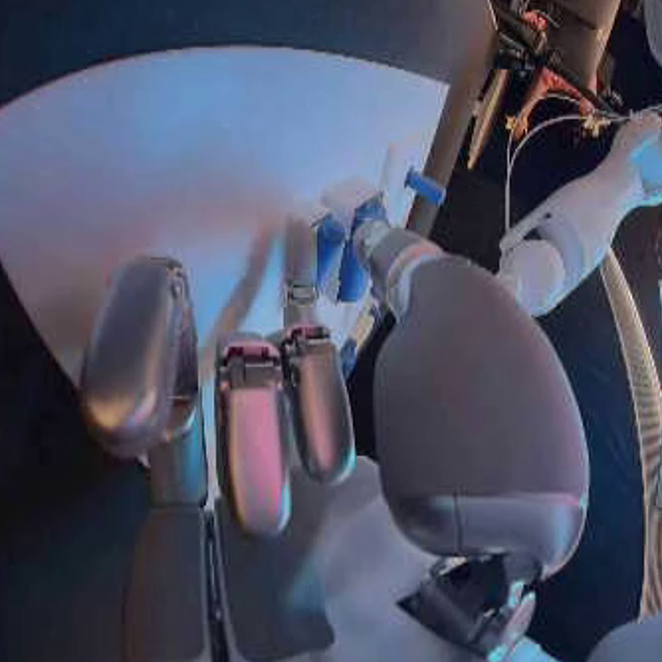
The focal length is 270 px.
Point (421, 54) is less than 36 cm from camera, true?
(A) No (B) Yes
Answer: B
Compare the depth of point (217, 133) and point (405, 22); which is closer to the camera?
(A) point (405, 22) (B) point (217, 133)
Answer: B
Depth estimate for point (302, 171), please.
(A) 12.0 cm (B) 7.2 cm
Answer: A
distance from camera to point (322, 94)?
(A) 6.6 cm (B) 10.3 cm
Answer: B
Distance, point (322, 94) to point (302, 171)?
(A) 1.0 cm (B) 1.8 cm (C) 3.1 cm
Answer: C
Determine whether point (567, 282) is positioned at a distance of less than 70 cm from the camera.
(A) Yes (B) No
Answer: A
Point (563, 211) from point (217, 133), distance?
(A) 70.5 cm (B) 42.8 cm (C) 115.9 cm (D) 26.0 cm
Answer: B
